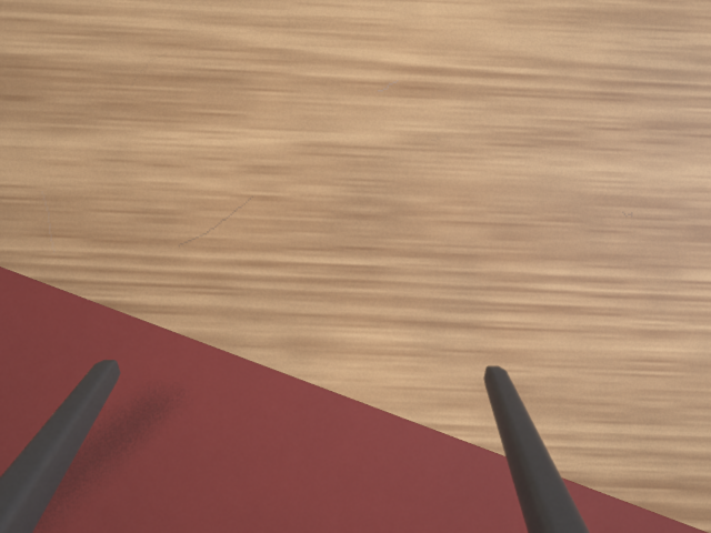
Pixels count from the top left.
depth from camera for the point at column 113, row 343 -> 17.5 cm
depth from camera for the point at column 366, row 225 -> 18.0 cm
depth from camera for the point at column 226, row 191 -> 17.9 cm
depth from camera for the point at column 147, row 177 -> 17.9 cm
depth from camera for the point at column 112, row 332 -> 17.5 cm
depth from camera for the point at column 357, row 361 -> 17.8 cm
